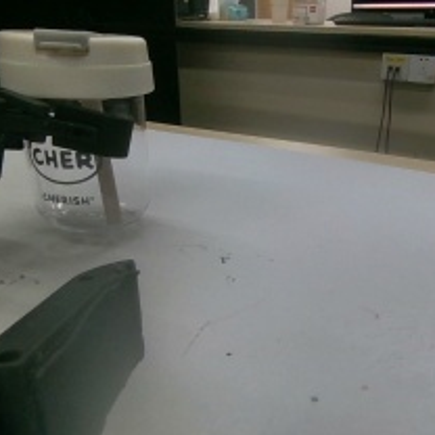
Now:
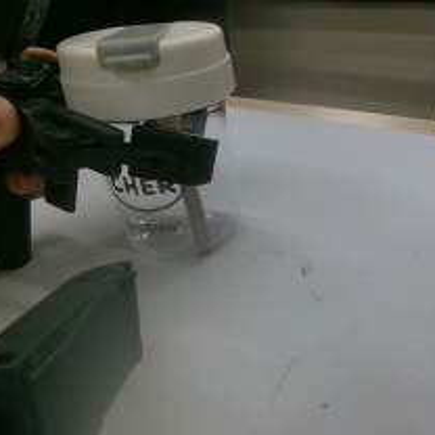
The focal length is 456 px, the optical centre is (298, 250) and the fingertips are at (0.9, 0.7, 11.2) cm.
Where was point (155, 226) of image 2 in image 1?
[70, 199]
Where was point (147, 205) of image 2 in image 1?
[64, 178]
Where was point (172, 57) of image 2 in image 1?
[100, 51]
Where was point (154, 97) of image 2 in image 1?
[81, 81]
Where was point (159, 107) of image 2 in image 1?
[85, 90]
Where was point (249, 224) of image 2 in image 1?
[161, 217]
